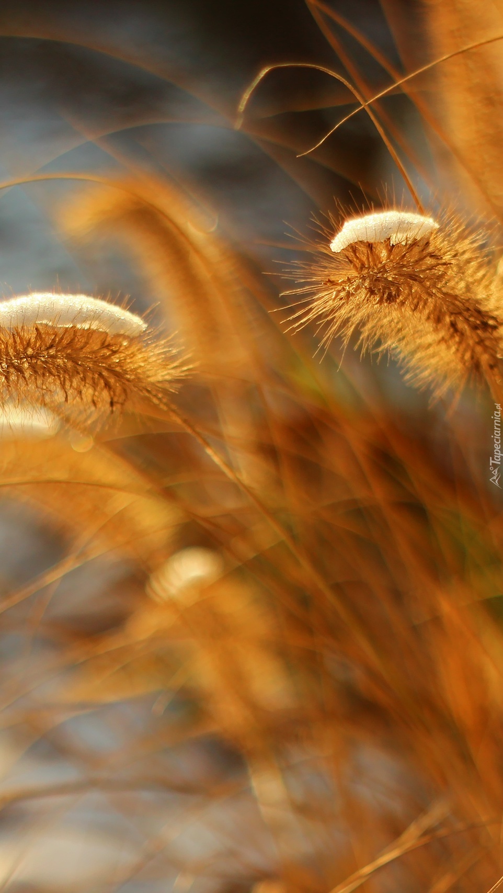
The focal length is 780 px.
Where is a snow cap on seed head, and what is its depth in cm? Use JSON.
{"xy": [384, 228], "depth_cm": 15.4}
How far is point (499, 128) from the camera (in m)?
0.219
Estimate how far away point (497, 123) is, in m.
0.220
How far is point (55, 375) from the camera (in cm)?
19.2
